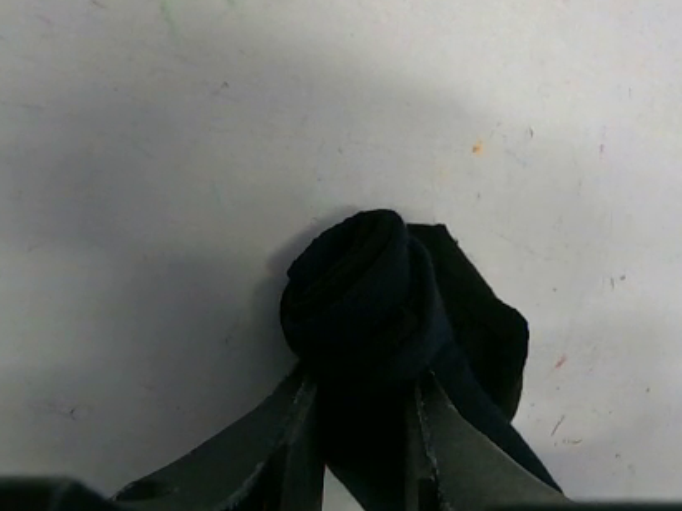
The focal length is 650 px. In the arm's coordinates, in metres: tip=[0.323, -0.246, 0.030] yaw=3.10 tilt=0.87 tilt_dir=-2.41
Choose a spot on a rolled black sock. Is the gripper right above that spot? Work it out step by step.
Rolled black sock: at (364, 297)
Where the gripper would land: (317, 343)
Offset right in the picture ≈ -0.005 m, ignoring height (the point only appears right of the landing spot because of the viewpoint)
Offset up in the picture ≈ 0.020 m
Picture right, in the arm's axes = (cos(yaw), sin(yaw)) = (cos(3.10), sin(3.10)) = (-0.999, 0.042)
Picture up, in the arm's axes = (-sin(yaw), cos(yaw)) = (-0.042, -0.999)
Move = offset right × picture right + offset up × picture up = -0.005 × (-0.999, 0.042) + 0.020 × (-0.042, -0.999) = (0.004, -0.020) m
New position = tip + move = (0.323, -0.246) + (0.004, -0.020) = (0.327, -0.266) m
Distance to move = √(0.004² + (-0.020)²) = 0.02040 m
Lined up (within 0.02 m)? 0.02040 ≥ 0.02, so no
